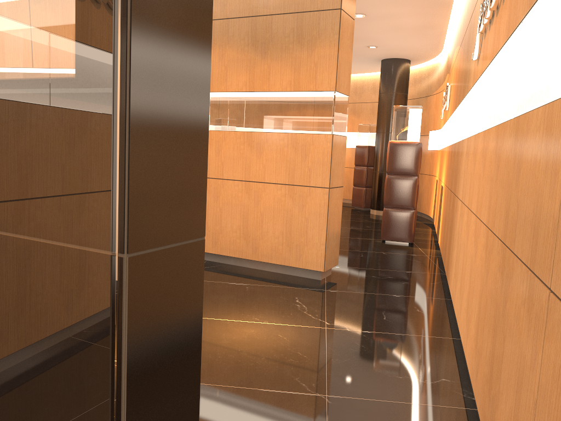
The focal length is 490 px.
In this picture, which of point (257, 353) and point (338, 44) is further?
point (338, 44)

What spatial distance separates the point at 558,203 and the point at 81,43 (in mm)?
1291

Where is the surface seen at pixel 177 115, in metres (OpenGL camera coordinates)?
(-0.33, 0.31, -1.57)

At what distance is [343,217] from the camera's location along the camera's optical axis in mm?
9878

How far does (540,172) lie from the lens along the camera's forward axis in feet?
4.90

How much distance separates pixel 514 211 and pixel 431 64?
931 centimetres

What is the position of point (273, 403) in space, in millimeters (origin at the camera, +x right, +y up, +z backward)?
(-34, -972, -2447)

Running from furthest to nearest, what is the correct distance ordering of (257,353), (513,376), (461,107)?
(461,107), (257,353), (513,376)

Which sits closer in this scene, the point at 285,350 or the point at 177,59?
the point at 177,59

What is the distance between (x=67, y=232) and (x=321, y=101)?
373cm

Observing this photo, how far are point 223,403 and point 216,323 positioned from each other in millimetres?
1129

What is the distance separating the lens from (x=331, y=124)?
183 inches

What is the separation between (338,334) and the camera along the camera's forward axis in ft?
11.3

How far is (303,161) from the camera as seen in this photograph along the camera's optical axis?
4794 mm

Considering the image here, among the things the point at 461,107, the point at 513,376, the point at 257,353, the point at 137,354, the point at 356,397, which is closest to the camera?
the point at 137,354

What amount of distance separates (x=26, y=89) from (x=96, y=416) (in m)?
0.92

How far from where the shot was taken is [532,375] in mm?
1389

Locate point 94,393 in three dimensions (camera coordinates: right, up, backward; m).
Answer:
(-0.53, -0.52, -1.38)

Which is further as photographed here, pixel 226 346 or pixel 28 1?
pixel 226 346

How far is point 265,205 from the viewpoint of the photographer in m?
5.02

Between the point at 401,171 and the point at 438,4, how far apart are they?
2.28m

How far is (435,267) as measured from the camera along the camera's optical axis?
5.74 meters

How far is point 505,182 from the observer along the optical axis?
206cm
